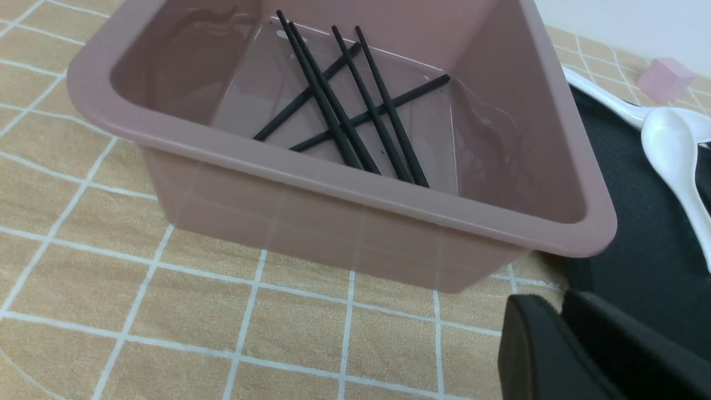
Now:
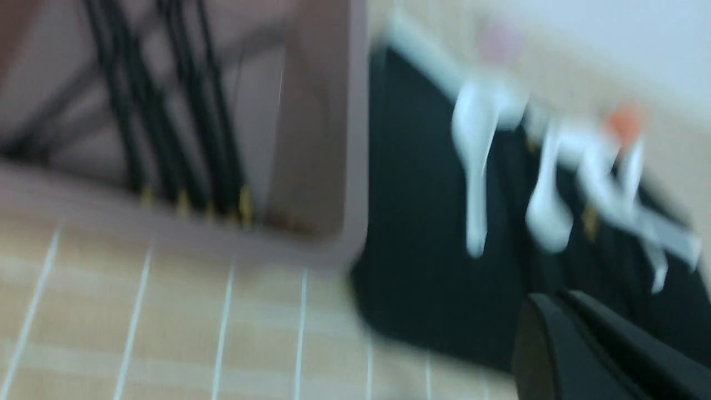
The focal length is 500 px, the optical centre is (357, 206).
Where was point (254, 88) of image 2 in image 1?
[426, 120]
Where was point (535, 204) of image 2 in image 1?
out of view
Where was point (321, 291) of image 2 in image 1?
hidden
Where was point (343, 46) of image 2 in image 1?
[531, 53]
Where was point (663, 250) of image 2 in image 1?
out of view
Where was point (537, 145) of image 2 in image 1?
out of view
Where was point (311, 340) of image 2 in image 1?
hidden
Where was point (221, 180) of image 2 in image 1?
hidden
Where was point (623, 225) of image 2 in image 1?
out of view
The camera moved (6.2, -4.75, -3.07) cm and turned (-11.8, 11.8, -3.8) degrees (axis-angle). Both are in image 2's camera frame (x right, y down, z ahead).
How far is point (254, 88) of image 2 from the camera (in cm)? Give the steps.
Match in image 1: (426, 120)
Lens distortion: small
Corrected for the turn = (426, 120) rotated by (11.8, -11.8, 3.8) degrees = (333, 11)
Parallax in x = 333 − 254 = 79 px
Pixels from centre = 333 − 357 = -24 px
Depth = (focal length × move right − pixels from centre × move ahead) ÷ parallax = (500 × 6.2 − (-24) × (-3.07)) ÷ 79 = (3100 − 73.68) ÷ 79 = 3026.32 ÷ 79 = 38.3 cm
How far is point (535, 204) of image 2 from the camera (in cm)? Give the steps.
Match in image 1: out of view, so can't triangulate
Estimated depth ≈ 48.1 cm
